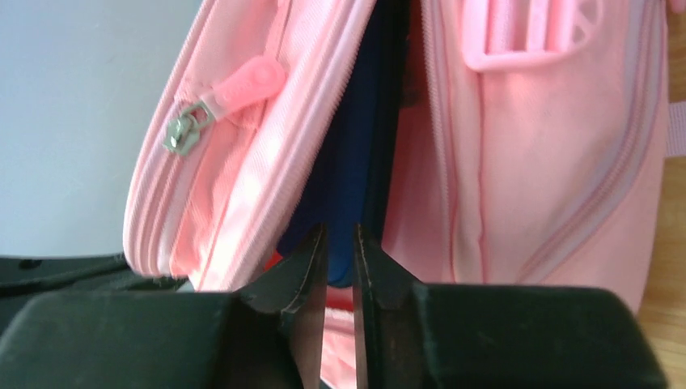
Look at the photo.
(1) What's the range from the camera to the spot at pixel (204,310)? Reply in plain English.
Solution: That's 3.3 centimeters.
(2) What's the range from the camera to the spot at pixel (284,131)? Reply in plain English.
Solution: That's 11.5 centimeters.
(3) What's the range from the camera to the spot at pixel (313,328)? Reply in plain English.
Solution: That's 10.2 centimeters.
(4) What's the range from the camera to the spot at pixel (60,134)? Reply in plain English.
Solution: That's 62.3 centimeters.
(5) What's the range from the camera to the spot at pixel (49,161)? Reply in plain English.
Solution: That's 61.4 centimeters.
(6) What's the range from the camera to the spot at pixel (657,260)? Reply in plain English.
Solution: That's 18.5 centimeters.
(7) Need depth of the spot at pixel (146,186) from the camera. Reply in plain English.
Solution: It's about 12.5 centimeters away.
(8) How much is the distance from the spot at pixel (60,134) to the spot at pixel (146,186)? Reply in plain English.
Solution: I'd say 67.0 centimeters.
